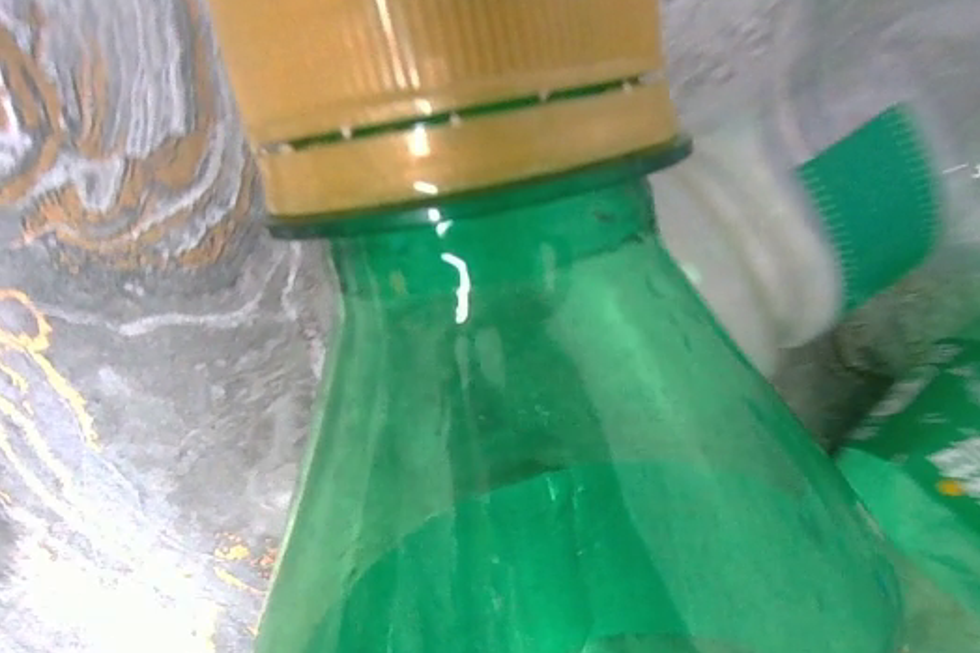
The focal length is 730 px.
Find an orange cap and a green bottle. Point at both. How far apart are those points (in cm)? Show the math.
Orange cap: pixel (393, 85), depth ≈ 5.9 cm
Green bottle: pixel (584, 618), depth ≈ 5.8 cm
Offset across the image ≈ 4.6 cm
Depth offset = 5.9 - 5.8 = 0.1 cm
Total distance = √(offset across the image² + depth offset²) = √(4.6² + 0.1²) = 4.6 cm
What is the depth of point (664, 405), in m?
0.066
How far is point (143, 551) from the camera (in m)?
0.123
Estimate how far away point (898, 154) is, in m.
0.097
